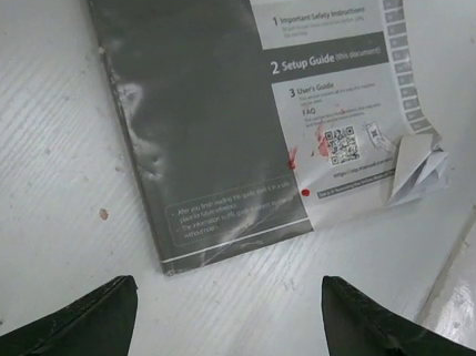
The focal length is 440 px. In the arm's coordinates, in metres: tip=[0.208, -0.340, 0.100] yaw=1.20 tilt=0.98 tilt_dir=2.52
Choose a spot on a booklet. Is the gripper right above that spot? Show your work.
Booklet: at (263, 81)
Going straight down, the gripper lands at: (177, 276)
Offset right in the image ≈ 0.046 m
Offset up in the image ≈ 0.107 m
Image right, in the arm's axes = (cos(yaw), sin(yaw)) = (cos(1.20), sin(1.20)) = (0.362, 0.932)
Image up, in the arm's axes = (-sin(yaw), cos(yaw)) = (-0.932, 0.362)
Move = offset right × image right + offset up × image up = 0.046 × (0.362, 0.932) + 0.107 × (-0.932, 0.362) = (-0.083, 0.082) m
Target = tip + move = (0.208, -0.340) + (-0.083, 0.082) = (0.125, -0.258) m
Distance to move = √((-0.083)² + 0.082²) = 0.117 m
Lined up (within 0.02 m)? 0.117 ≥ 0.02, so no
